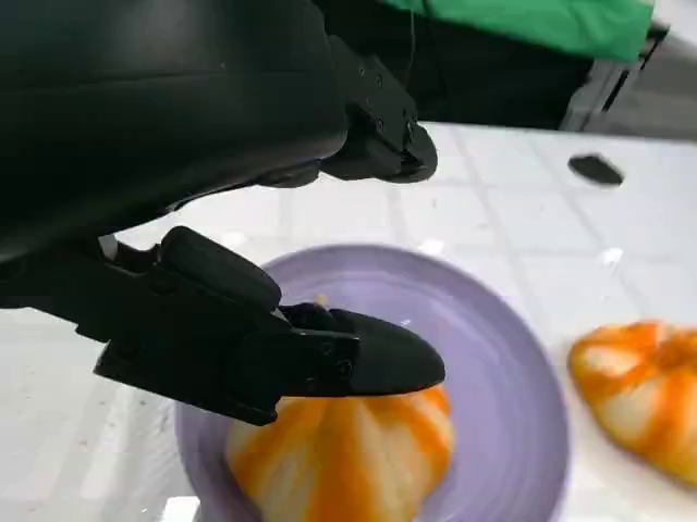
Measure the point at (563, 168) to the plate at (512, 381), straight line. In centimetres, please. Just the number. 29.2
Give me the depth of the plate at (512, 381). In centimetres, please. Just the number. 24.2
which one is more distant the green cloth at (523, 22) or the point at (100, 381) green cloth at (523, 22)
